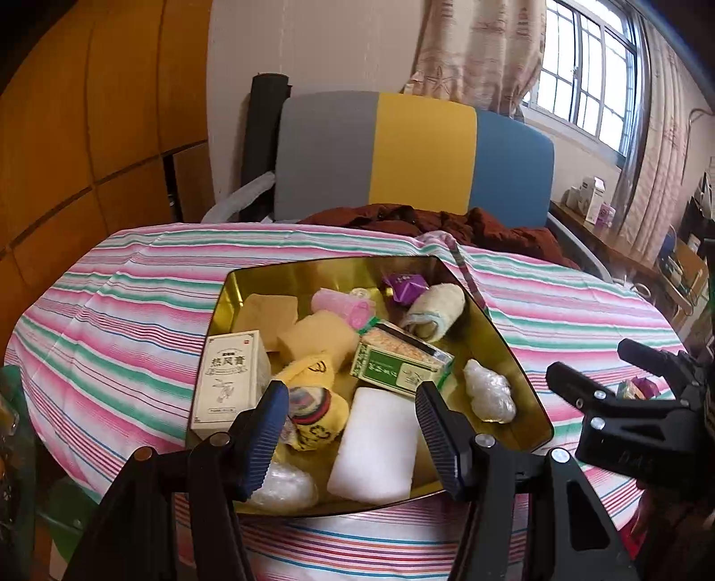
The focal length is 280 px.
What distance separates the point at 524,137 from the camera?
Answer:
758 mm
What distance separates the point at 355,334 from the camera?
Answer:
263 mm
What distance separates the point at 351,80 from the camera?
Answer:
890 mm
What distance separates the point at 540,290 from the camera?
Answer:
417 mm
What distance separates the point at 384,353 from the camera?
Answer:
229 mm
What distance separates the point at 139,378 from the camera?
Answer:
237 mm
